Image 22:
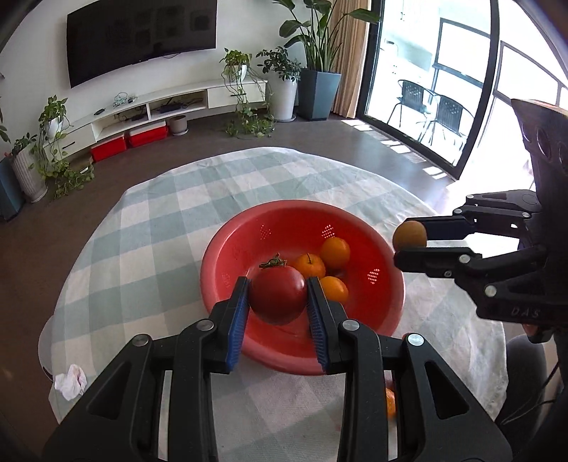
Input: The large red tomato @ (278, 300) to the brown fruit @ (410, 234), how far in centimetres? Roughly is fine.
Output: 10
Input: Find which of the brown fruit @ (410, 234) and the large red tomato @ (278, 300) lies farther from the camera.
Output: brown fruit
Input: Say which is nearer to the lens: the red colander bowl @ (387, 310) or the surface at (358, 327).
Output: surface at (358, 327)
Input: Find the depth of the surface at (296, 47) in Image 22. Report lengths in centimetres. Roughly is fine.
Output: 170
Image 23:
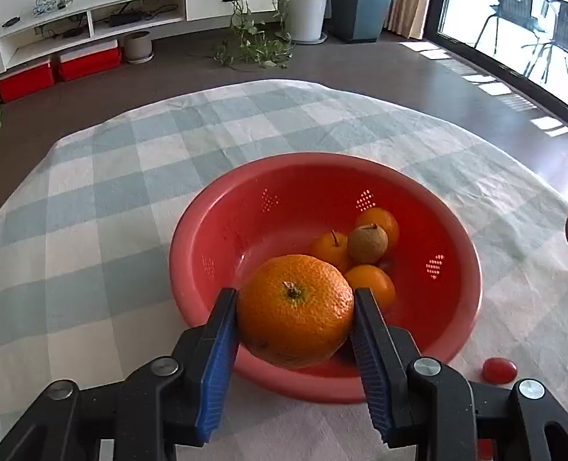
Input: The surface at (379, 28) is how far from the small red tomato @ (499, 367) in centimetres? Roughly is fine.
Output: 235
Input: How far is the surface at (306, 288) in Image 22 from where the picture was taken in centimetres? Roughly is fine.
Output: 11
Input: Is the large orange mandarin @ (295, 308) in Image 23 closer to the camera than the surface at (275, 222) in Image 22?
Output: yes
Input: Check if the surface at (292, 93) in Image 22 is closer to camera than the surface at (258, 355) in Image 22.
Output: no
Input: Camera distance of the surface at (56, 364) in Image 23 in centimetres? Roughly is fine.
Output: 20
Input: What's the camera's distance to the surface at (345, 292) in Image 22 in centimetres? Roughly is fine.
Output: 21
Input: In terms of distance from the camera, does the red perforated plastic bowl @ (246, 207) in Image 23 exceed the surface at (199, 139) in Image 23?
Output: no
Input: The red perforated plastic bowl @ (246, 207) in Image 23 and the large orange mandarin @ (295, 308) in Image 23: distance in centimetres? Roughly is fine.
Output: 18
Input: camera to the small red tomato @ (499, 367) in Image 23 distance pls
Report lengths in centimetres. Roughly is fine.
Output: 20
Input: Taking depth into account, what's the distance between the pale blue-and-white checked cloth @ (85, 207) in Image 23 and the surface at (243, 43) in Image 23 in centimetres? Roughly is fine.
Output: 167
